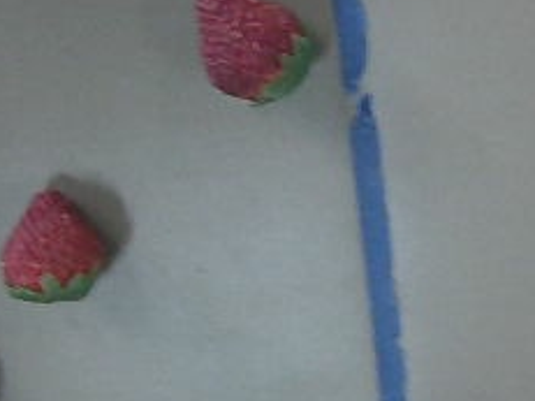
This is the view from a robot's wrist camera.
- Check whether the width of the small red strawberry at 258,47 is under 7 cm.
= yes
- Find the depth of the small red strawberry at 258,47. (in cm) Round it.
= 31
